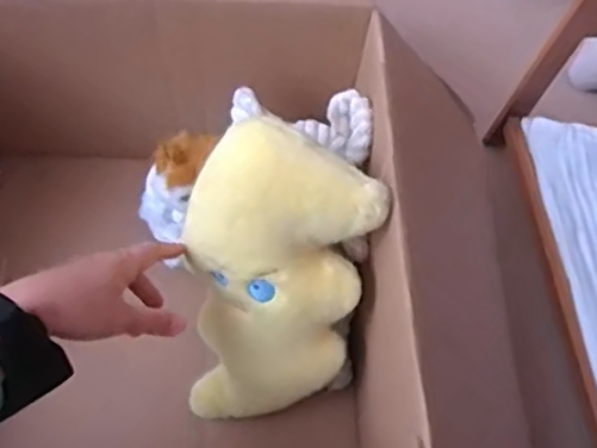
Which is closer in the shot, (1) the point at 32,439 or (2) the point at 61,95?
(1) the point at 32,439

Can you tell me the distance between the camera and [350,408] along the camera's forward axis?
70.3 centimetres

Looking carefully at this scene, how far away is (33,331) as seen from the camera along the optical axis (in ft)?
1.517

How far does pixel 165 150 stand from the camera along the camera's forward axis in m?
0.690

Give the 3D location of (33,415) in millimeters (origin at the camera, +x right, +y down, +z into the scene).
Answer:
(-231, 167, 630)

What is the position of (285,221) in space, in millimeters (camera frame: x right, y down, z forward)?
(-10, -2, 549)

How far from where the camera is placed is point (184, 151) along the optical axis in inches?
27.58

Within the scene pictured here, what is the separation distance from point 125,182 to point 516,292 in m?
0.473

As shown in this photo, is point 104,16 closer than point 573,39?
Yes

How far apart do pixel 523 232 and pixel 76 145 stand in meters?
0.523

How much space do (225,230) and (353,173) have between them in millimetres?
110

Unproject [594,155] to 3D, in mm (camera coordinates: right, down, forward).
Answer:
(337, -78, 841)

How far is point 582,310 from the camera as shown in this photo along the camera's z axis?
745 mm

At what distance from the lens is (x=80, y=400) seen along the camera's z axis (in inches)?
25.57

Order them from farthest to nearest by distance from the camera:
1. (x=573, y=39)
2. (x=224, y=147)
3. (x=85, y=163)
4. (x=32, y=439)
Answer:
(x=85, y=163), (x=573, y=39), (x=32, y=439), (x=224, y=147)

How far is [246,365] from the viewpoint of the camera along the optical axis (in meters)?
0.623

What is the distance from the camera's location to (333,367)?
63.3cm

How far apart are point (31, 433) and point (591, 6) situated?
2.153 ft

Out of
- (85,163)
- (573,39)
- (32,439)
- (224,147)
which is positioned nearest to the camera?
(224,147)

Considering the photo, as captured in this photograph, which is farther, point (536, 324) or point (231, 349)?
point (536, 324)

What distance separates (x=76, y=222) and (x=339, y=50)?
376 mm

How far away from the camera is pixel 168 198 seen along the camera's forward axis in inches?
28.07

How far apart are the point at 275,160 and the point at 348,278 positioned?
119mm
